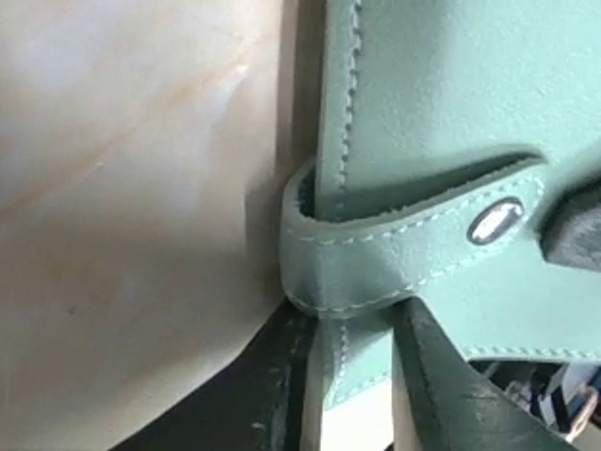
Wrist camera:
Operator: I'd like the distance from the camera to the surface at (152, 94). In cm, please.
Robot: 8.7
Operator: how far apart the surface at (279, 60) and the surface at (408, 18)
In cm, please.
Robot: 1.6
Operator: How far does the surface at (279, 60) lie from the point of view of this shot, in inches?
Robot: 4.0
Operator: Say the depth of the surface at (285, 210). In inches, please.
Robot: 4.6
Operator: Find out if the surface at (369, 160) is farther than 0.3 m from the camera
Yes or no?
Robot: No
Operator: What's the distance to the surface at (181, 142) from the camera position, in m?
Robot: 0.096
